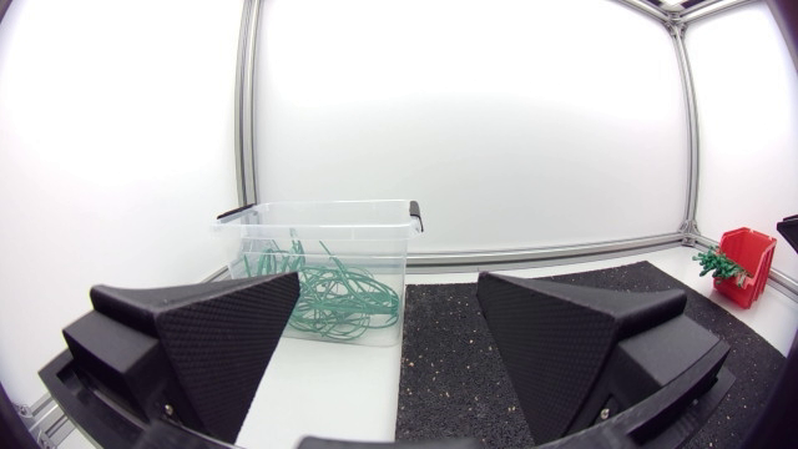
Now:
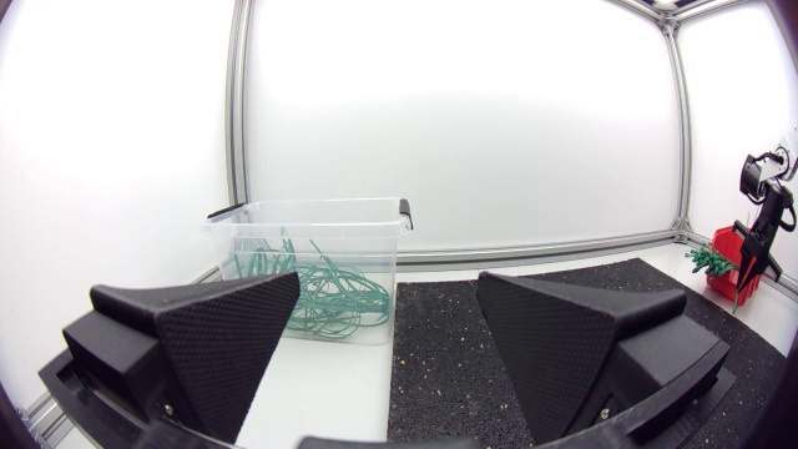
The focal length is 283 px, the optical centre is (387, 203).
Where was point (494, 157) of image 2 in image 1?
[503, 159]
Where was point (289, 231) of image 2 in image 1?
[299, 232]
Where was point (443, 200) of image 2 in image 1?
[452, 202]
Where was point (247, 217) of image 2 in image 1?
[256, 218]
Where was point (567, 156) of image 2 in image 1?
[577, 158]
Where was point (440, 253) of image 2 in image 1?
[449, 255]
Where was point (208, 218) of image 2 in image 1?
[218, 219]
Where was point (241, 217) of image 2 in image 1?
[250, 218]
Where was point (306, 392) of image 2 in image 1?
[313, 393]
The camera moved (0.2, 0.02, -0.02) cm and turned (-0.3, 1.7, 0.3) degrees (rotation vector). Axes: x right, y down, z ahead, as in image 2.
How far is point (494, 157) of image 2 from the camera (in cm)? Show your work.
Match in image 1: (503, 159)
Lens distortion: too large to triangulate
Depth ≈ 60.5 cm
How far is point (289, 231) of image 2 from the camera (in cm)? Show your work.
Match in image 1: (299, 232)
Lens distortion: small
With the camera's turn undone = (299, 232) rotated by (0.3, -1.7, -0.3) degrees = (290, 231)
Disparity in x = 290 - 289 = 1 px, too small to triangulate
Depth ≈ 31.6 cm
